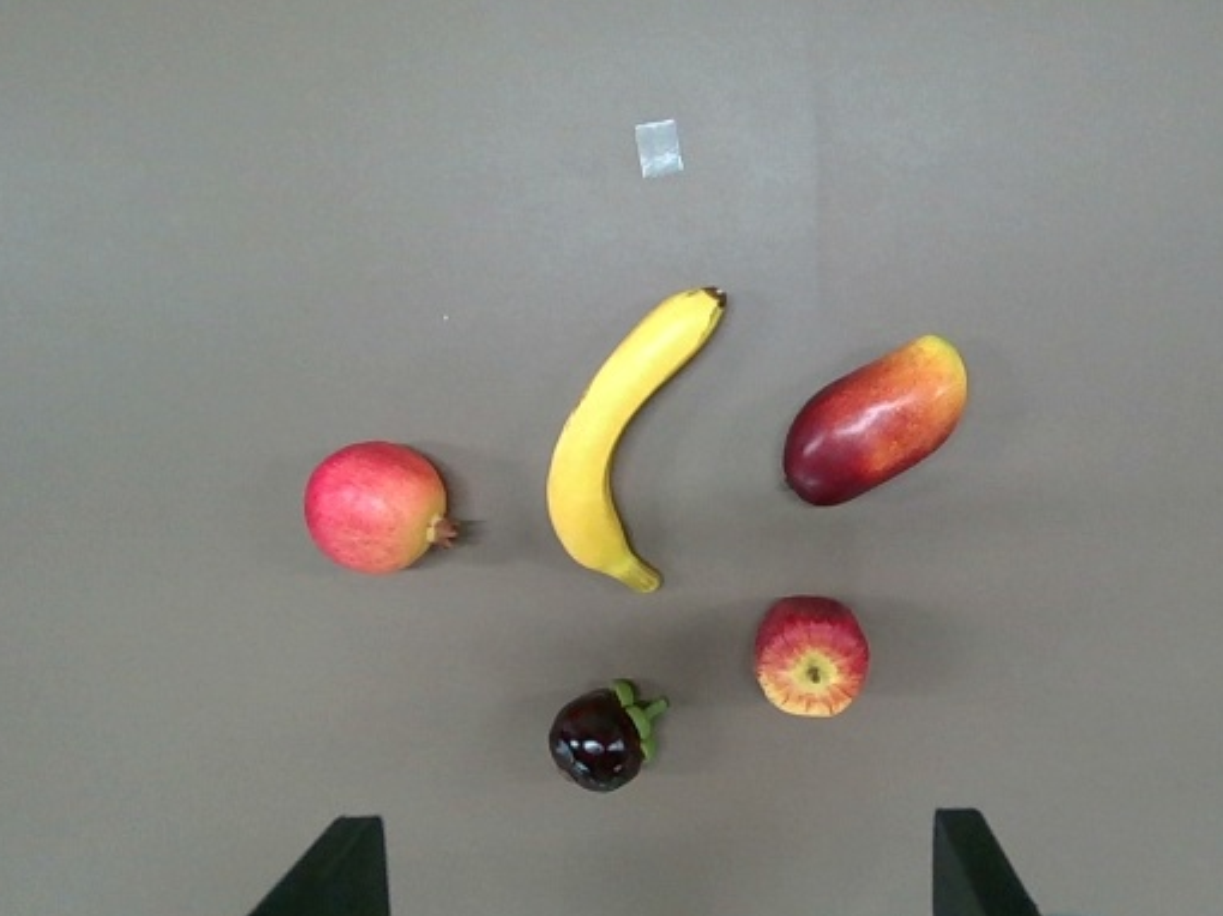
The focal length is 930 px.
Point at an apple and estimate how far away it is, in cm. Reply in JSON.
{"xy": [809, 641], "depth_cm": 54.2}
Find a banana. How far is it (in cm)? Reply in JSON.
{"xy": [672, 334], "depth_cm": 52.8}
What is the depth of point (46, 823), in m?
0.636
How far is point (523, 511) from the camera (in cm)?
58.5
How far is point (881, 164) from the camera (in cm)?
53.8
